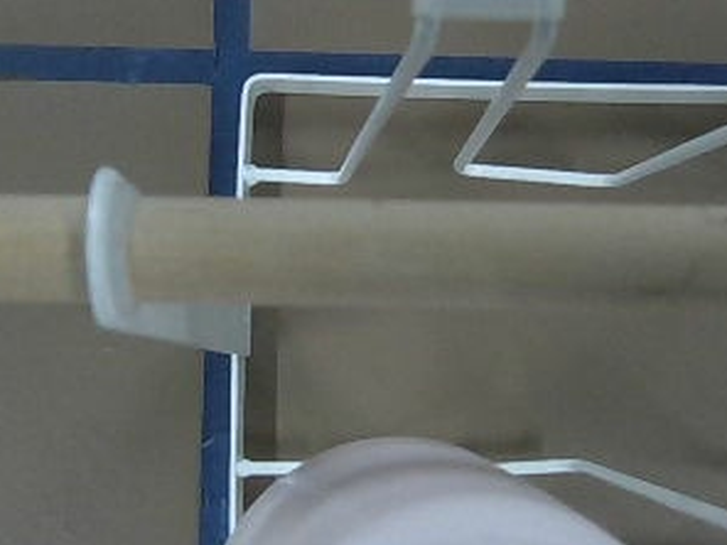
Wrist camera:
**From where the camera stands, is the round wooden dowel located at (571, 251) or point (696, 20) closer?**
round wooden dowel located at (571, 251)

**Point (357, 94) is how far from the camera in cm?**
31.5

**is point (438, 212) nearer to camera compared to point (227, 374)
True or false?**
true

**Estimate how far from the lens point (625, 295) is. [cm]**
13.7

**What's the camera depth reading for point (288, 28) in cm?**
31.9

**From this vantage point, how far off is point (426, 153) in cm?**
31.4

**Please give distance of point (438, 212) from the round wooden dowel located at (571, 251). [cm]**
1.7

